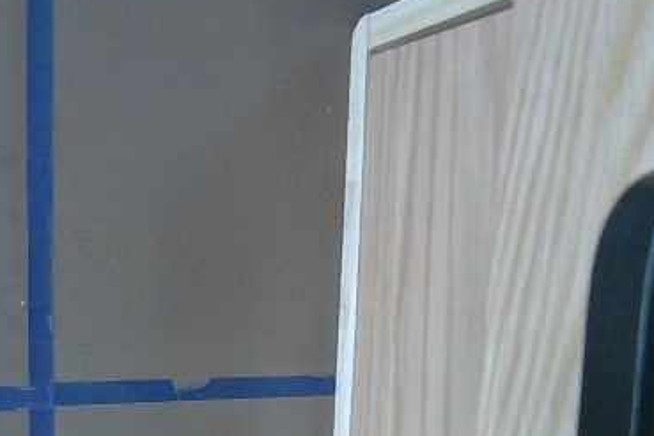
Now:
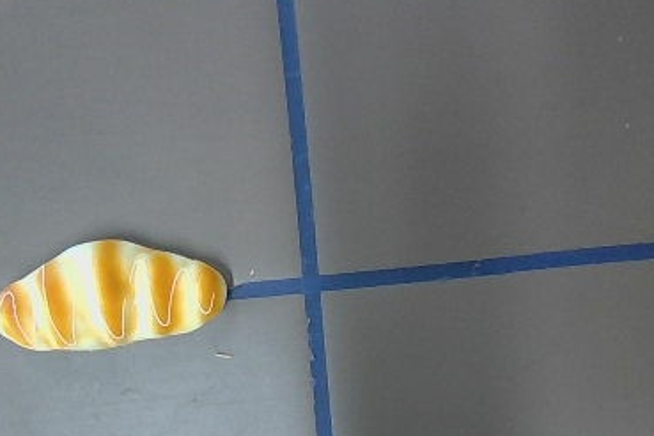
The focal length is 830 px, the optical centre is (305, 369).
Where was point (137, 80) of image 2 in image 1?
out of view
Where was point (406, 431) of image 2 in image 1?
out of view
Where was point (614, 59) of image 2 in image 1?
out of view
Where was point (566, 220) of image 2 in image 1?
out of view
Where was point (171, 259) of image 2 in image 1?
out of view
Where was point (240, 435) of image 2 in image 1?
out of view
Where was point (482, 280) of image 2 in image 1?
out of view
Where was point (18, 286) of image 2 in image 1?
out of view
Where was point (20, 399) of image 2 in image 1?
out of view
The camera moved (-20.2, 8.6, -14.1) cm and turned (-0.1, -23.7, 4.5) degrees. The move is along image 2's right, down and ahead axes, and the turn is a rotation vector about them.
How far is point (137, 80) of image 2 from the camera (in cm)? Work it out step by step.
Match in image 1: out of view, so can't triangulate
Depth by eye ≈ 47.3 cm
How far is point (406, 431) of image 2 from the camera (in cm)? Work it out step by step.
Match in image 1: out of view, so can't triangulate
Depth by eye ≈ 51.1 cm
